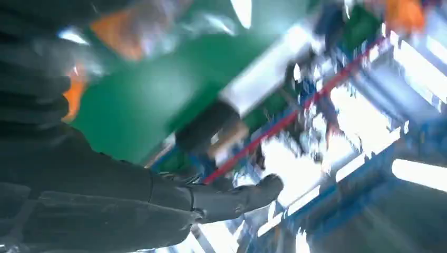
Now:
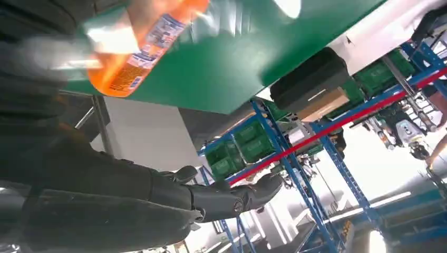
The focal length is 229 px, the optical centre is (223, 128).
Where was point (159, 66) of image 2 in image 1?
hidden
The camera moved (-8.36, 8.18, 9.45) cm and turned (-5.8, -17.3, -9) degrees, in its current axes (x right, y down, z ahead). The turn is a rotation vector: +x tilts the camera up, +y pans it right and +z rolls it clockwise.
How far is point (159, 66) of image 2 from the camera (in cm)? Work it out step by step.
Match in image 1: hidden, so can't triangulate
Depth ≈ 46.2 cm
